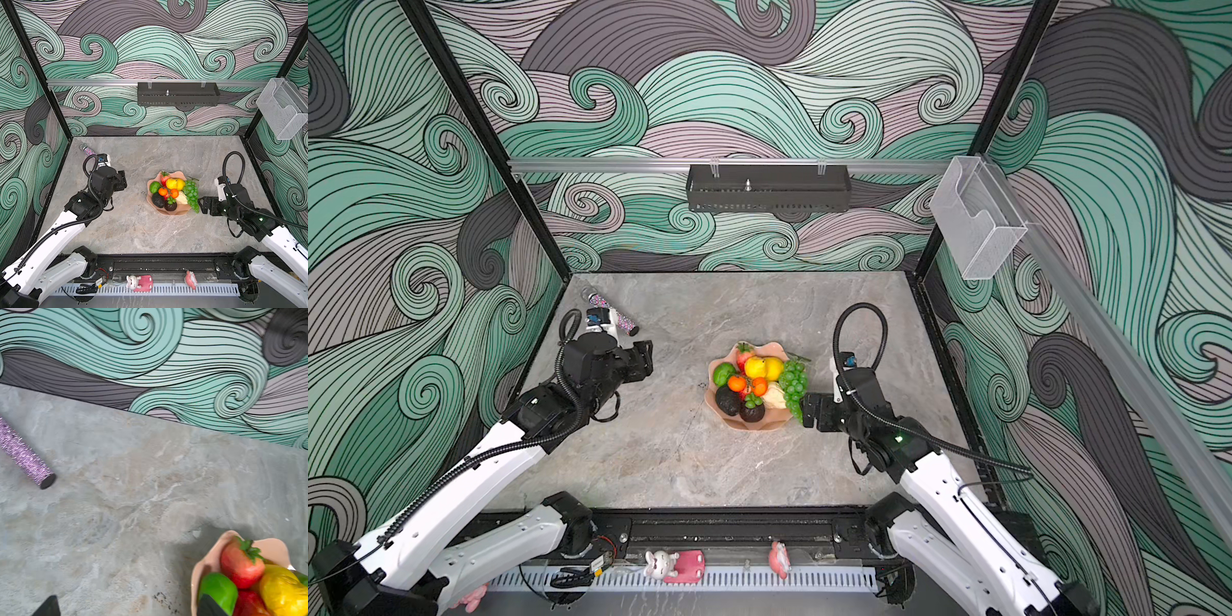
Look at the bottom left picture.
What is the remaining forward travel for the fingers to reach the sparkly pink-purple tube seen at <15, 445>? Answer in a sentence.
The gripper's remaining advance to be level with the sparkly pink-purple tube seen at <15, 445> is 30.1 centimetres.
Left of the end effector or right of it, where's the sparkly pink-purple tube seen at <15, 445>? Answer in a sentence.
The lateral correction needed for the sparkly pink-purple tube seen at <15, 445> is to the left.
